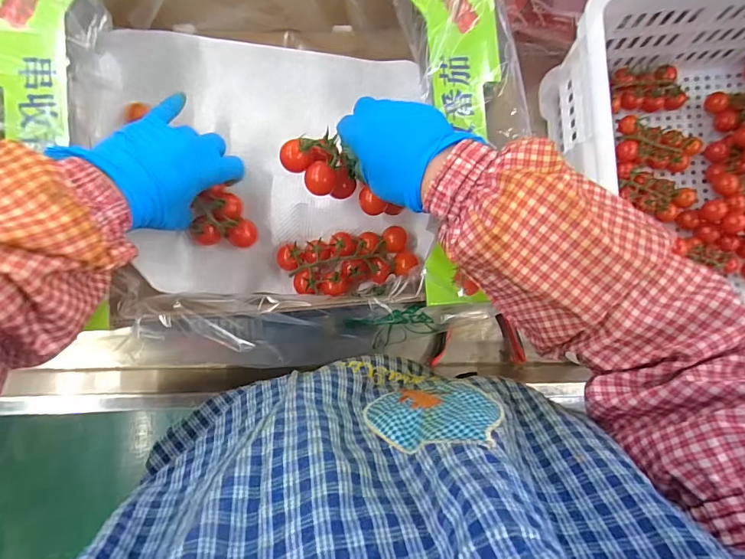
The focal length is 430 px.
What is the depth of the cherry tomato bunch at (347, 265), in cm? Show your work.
Edge pixels: (280, 268), (410, 241)
Real span ≈ 12.6 cm
Span in pixels = sqrt((410 - 280)^2 + (268 - 241)^2) = 133 px
Distance from the camera = focal length * real span / span in pixels = 430 * 12.6 / 133 = 40.7 cm
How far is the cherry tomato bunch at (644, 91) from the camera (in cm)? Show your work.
Edge pixels: (611, 96), (685, 92)
Real span ≈ 9.7 cm
Span in pixels = sqrt((685 - 611)^2 + (96 - 92)^2) = 74 px
Distance from the camera = focal length * real span / span in pixels = 430 * 9.7 / 74 = 56.4 cm
